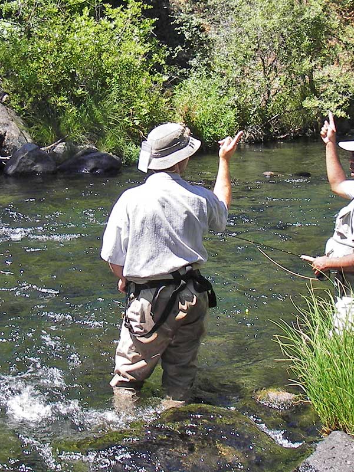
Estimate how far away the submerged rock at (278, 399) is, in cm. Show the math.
Opposite edges: (255, 394), (295, 402)
True size ≈ 29.0 cm
Apparent size = √((295 − 255)² + (402 − 394)²) = 41 px
Focal length ≈ 700 px
Depth = focal length × true size / apparent size = 700 × 29.0 / 41 = 495.1 cm
